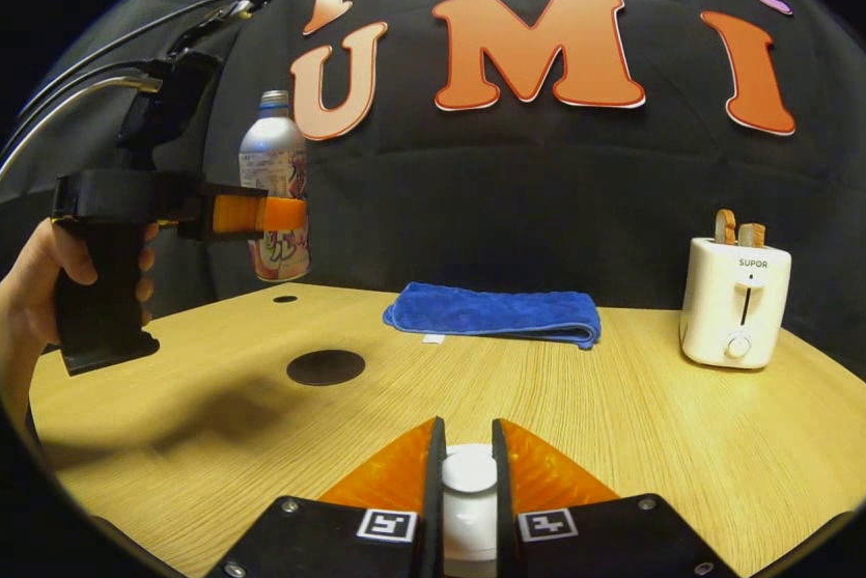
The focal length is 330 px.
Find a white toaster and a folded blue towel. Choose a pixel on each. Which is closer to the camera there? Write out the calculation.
White toaster: pixel (736, 303), depth ≈ 27.3 cm
Folded blue towel: pixel (494, 311), depth ≈ 50.6 cm
Depths: 27.3 < 50.6
Closer to the camera: white toaster
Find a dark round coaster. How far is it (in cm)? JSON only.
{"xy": [326, 367], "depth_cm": 37.0}
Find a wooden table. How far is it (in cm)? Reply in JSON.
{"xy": [627, 418], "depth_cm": 25.4}
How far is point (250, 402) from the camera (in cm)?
28.3
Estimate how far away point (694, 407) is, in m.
0.247
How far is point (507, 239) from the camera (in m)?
0.562
